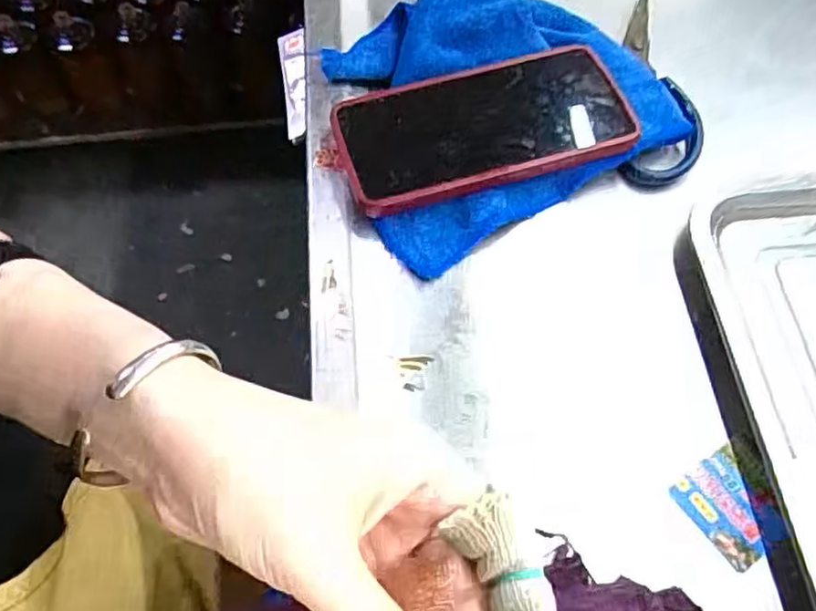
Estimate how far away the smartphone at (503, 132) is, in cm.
38.9
